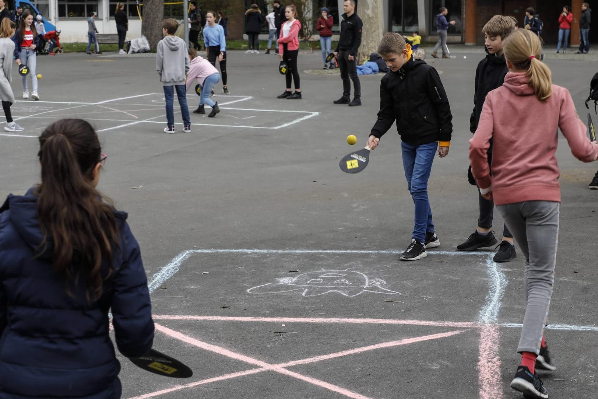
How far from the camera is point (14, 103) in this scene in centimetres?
1667

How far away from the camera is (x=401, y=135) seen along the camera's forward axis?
264 inches

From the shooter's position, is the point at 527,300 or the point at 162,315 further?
the point at 162,315

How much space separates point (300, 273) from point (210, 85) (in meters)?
9.42

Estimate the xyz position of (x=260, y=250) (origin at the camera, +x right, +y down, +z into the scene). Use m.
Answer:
(-0.36, 0.47, 7.00)

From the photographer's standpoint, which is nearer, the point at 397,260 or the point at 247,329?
the point at 247,329

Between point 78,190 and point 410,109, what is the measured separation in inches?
174

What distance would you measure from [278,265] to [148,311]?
3.83 m

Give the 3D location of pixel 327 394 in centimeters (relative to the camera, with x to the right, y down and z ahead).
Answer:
(15, 106, 411)

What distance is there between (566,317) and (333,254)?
7.55ft

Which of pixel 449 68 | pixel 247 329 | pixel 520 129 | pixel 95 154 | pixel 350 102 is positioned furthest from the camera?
pixel 449 68

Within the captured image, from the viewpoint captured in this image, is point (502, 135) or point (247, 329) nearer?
point (502, 135)

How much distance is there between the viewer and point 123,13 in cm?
3353

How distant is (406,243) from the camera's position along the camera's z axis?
23.5 ft

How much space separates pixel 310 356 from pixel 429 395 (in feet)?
2.74

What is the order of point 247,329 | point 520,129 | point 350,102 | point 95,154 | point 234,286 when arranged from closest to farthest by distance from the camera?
point 95,154 → point 520,129 → point 247,329 → point 234,286 → point 350,102

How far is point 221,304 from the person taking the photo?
5.56m

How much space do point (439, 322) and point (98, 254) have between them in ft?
10.3

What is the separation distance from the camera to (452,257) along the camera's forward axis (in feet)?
21.9

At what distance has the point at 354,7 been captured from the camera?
15945 mm

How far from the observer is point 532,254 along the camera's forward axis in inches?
162

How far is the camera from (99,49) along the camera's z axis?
116 feet

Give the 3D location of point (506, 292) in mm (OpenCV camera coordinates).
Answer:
(1566, 700, 5695)
